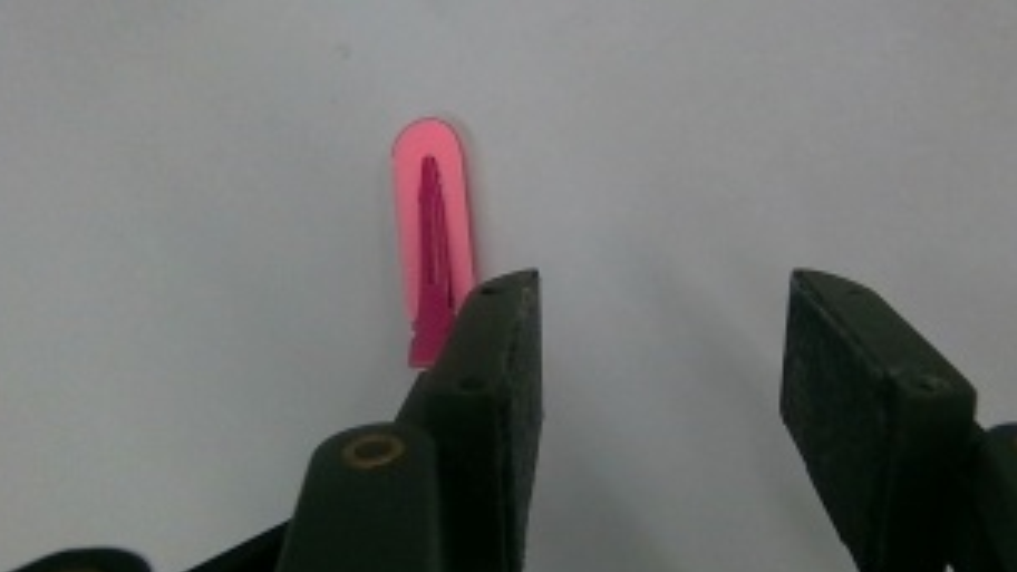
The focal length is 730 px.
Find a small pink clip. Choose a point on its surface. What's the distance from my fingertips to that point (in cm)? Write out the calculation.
Where the fingertips would meet: at (665, 333), depth: about 11.2 cm
Small pink clip: at (429, 165), depth: about 14.8 cm
Forward = object depth - fingertip depth = 14.8 - 11.2 = 3.6 cm
Right of the fingertips: about -4.5 cm
Down from the fingertips: about -3.2 cm
Distance = sqrt(forward^2 + right^2 + down^2) = sqrt(3.6^2 + (-4.5)^2 + (-3.2)^2) = 6.6 cm
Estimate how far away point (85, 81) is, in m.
0.164
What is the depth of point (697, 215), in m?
0.145
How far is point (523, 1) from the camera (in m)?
0.153
